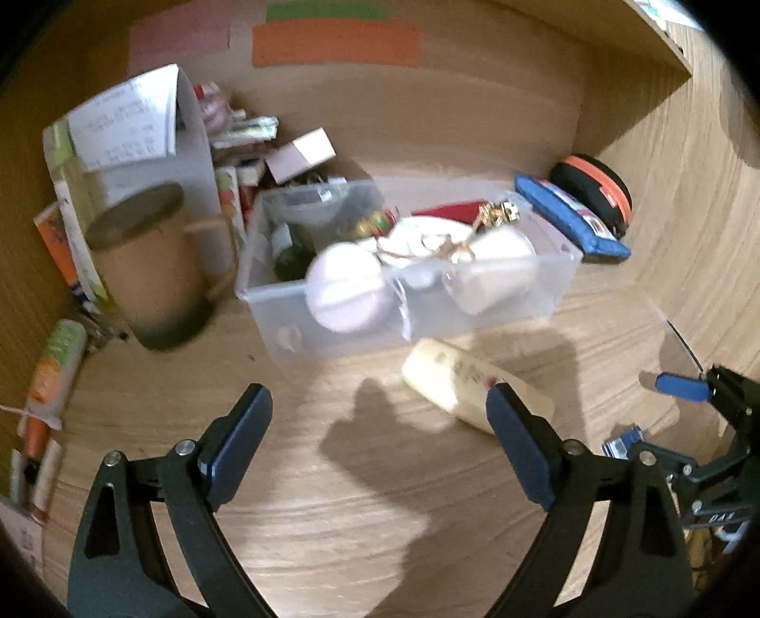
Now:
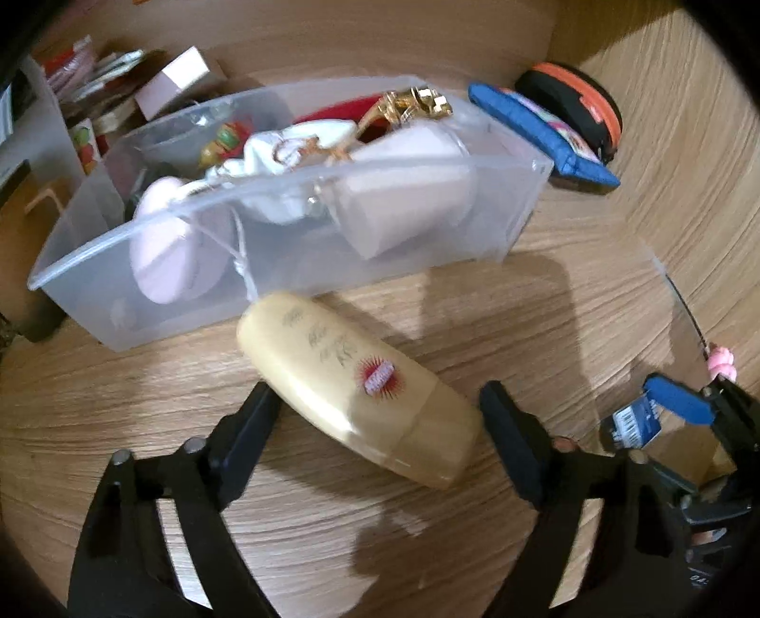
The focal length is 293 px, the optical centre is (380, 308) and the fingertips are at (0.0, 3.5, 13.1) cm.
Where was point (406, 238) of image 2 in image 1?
[495, 303]
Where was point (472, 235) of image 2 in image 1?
[531, 301]
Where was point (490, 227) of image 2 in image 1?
[543, 296]
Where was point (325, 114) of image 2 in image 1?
[439, 213]
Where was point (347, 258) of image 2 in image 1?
[454, 313]
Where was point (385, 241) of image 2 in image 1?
[486, 304]
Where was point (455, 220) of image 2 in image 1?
[523, 292]
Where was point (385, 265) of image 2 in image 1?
[480, 319]
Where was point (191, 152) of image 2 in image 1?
[319, 219]
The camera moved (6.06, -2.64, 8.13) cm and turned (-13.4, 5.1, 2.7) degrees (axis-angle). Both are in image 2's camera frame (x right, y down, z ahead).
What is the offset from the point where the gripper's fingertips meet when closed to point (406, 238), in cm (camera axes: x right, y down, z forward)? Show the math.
Match in image 1: (495, 303)
Lens distortion: too large to triangulate
Estimated depth ≈ 13.9 cm
Right of the camera = (x - centre x) * depth / focal length = (406 - 380) * 13.9 / 293 = 1.2 cm
Down from the camera = (y - centre y) * depth / focal length = (238 - 308) * 13.9 / 293 = -3.3 cm
From the fingertips = (right, down, depth) - fingertips = (1.2, -3.3, 13.9) - (0.0, 3.5, 13.1) = (1.2, -6.8, 0.8) cm
Is that point where the fingertips would close? no
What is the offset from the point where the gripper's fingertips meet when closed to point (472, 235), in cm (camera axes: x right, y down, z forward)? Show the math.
Match in image 1: (531, 301)
Lens distortion: too large to triangulate
Estimated depth ≈ 15.4 cm
Right of the camera ≈ 5.1 cm
Down from the camera ≈ -4.0 cm
From the fingertips = (right, down, depth) - fingertips = (5.1, -4.0, 15.4) - (0.0, 3.5, 13.1) = (5.1, -7.5, 2.3) cm
Is that point where the fingertips would close? no
